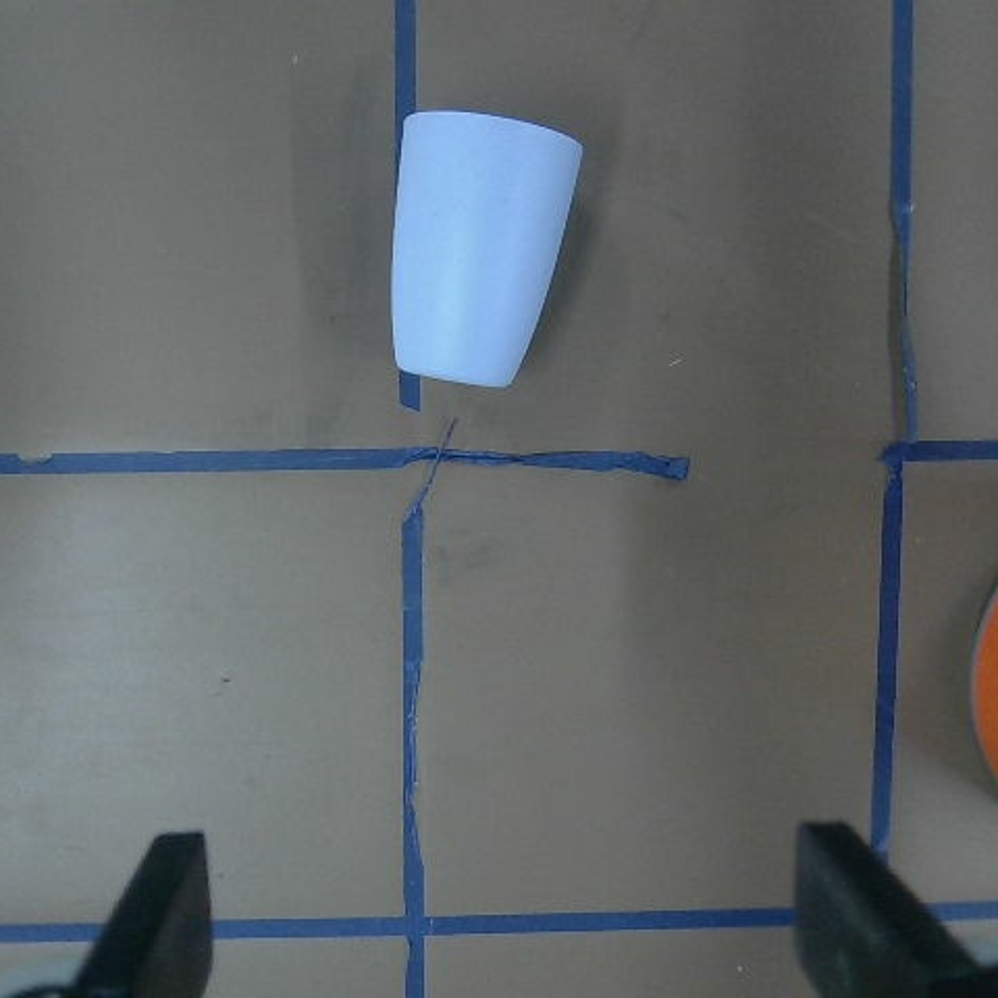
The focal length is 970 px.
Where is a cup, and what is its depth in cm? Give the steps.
Pixel: (487, 181)
Endpoints: (458, 382), (496, 116)
Size in pixels = √((496 - 458)² + (382 - 116)²) = 269 px
Real size ≈ 10.8 cm
Distance from the camera = focal length · real size / size in pixels = 970 · 10.8 / 269 = 38.9 cm
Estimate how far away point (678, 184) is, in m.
0.463
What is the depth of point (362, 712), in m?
0.477
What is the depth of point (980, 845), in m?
0.486
